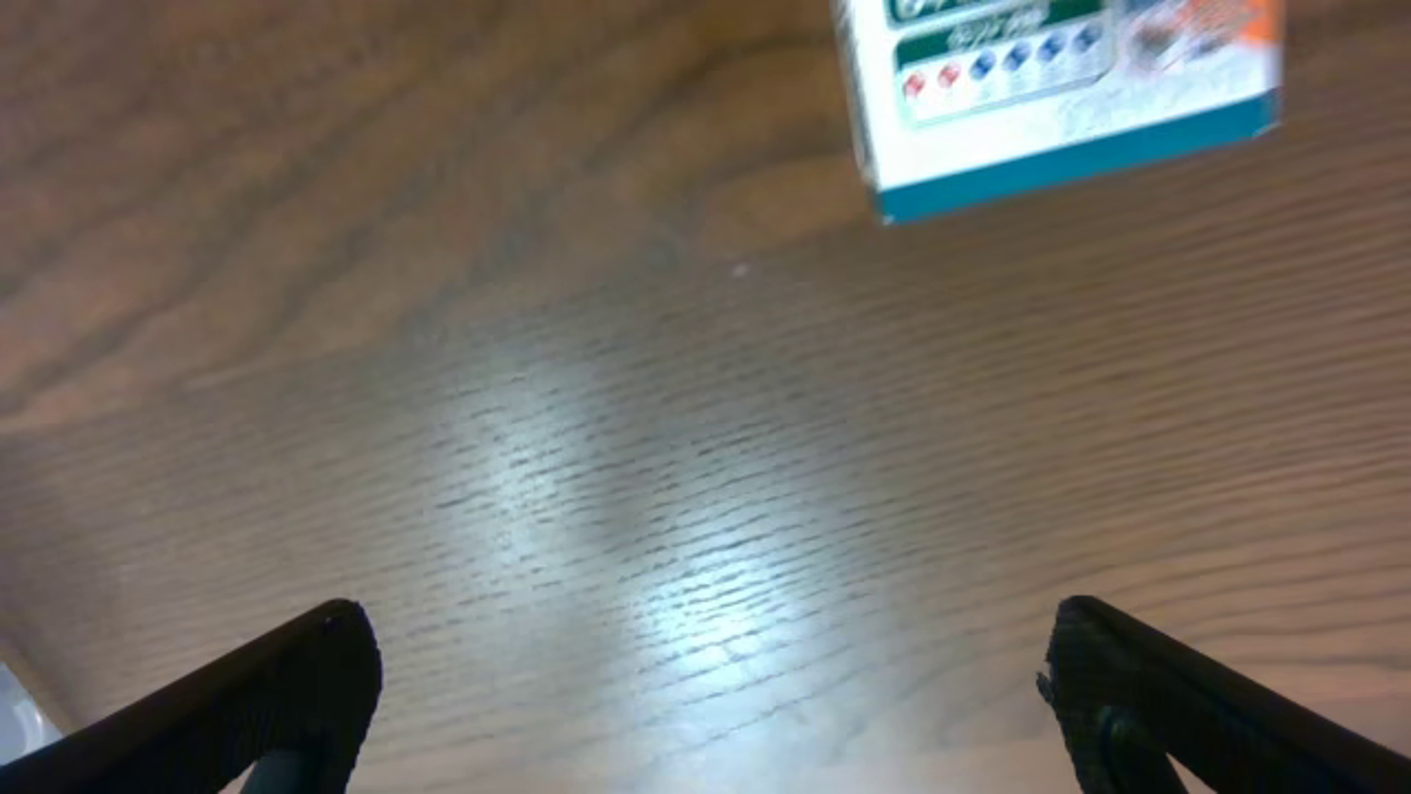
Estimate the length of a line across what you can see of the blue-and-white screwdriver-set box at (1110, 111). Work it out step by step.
Actual size ≈ 8.0 cm
Edge pixels: (854, 111), (1277, 111)
Apparent size = 1277 - 854 = 423 px
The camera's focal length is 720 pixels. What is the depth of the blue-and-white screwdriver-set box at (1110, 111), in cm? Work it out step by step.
Distance = focal length · actual size / apparent size = 720 · 8.0 / 423 = 13.6 cm
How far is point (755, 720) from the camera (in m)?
0.24
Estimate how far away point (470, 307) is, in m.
0.19
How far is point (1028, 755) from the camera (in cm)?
23.5
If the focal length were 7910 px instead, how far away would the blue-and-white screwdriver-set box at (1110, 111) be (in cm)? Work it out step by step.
Distance = focal length · actual size / apparent size = 7910 · 8.0 / 423 = 149.6 cm
